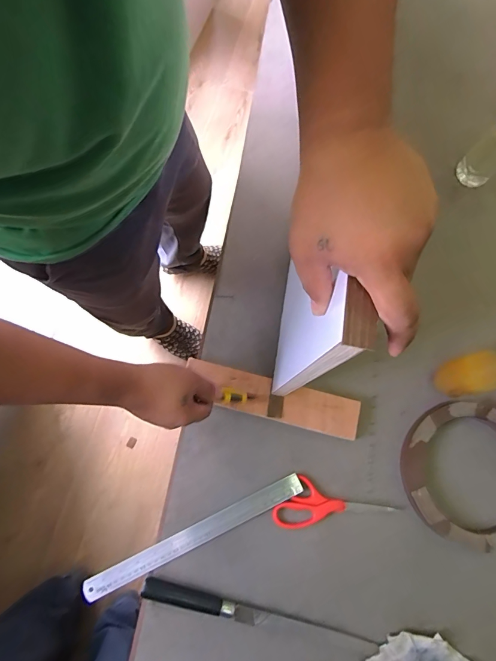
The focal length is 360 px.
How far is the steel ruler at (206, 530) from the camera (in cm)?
52.0
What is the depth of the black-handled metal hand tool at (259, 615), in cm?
48.3
